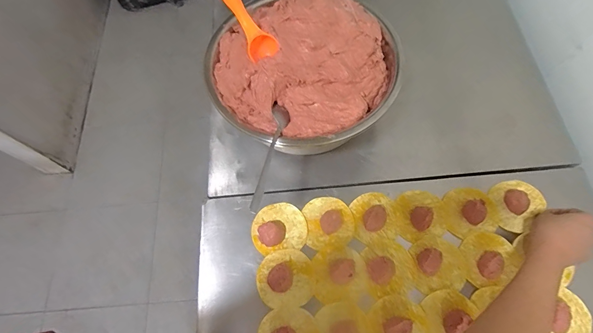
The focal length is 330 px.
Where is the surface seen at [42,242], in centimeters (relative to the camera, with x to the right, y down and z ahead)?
(-104.3, 31.4, 134.4)

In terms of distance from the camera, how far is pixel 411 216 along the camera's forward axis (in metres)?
0.495

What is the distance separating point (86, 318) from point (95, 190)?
0.515 metres

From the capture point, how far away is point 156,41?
1.761 meters

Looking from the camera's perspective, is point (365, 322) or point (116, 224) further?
point (116, 224)

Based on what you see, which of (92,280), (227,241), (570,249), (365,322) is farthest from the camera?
(92,280)

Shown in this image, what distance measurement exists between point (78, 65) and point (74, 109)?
0.205 m

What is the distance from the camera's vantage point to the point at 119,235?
136.7 centimetres

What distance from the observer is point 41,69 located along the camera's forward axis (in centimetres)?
147.2

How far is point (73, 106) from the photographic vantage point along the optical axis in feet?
4.949

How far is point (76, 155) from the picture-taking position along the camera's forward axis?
4.780 ft

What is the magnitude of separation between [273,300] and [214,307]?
0.278 feet

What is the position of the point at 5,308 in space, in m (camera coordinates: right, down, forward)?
(-1.077, 0.527, 1.213)

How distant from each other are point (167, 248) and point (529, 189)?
1254mm

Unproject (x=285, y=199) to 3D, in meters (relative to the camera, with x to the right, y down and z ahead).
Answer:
(-0.018, 0.053, 0.520)

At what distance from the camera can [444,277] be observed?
1.530ft

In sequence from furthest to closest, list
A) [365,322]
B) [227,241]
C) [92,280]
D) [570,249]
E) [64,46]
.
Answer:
1. [64,46]
2. [92,280]
3. [227,241]
4. [365,322]
5. [570,249]

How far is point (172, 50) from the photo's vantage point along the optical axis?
1.738m

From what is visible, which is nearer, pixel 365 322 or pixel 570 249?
pixel 570 249

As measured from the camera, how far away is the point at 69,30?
1.688 metres

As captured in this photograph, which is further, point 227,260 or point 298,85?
point 227,260

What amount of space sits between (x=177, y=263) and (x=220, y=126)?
0.915 metres

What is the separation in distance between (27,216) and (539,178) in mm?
1769
